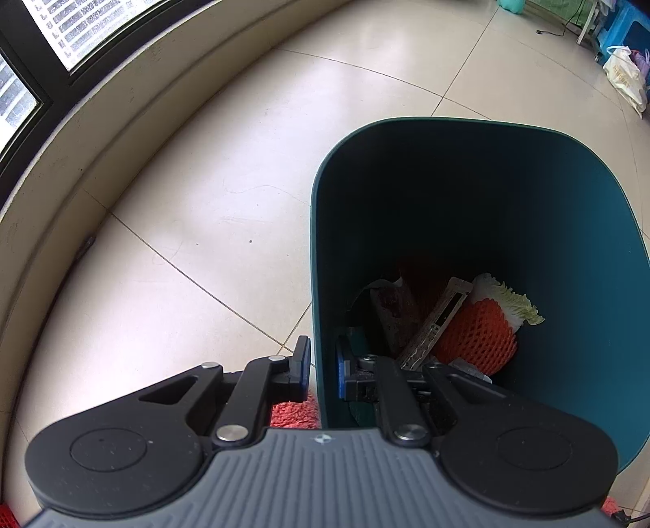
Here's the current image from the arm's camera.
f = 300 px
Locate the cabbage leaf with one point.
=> (507, 300)
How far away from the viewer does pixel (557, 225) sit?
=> 8 in.
